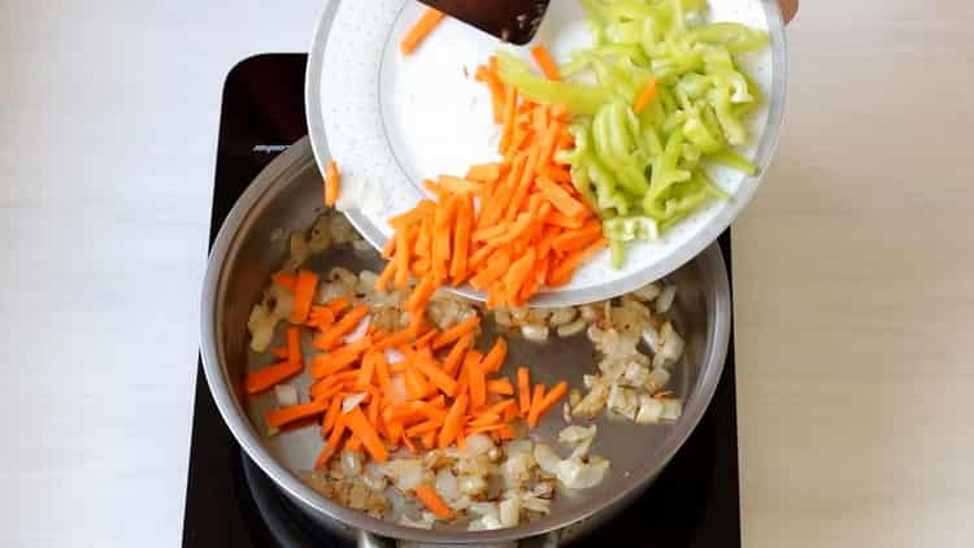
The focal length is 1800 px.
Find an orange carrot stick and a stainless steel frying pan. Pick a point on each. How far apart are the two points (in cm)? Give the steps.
Orange carrot stick: at (461, 239), depth ≈ 83.0 cm
Stainless steel frying pan: at (552, 360), depth ≈ 94.9 cm
Difference in the image plane ≈ 7.7 cm
Depth difference = 94.9 - 83.0 = 11.9 cm
Distance = sqrt(difference in the image plane^2 + depth difference^2) = sqrt(7.7^2 + 11.9^2) = 14.2 cm
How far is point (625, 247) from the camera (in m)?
0.83
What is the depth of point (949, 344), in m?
0.97
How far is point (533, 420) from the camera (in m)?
0.93
